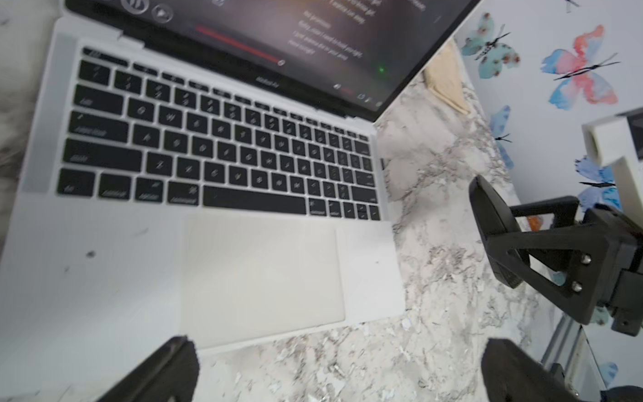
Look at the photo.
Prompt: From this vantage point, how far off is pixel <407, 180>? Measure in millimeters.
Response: about 415 mm

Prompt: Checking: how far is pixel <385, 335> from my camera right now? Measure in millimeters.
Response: about 315 mm

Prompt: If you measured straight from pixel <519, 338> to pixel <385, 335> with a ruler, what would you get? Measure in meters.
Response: about 0.298 m

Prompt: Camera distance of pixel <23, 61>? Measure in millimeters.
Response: about 195 mm

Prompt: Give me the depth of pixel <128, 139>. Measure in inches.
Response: about 8.6 in

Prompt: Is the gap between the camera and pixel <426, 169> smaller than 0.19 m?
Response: no

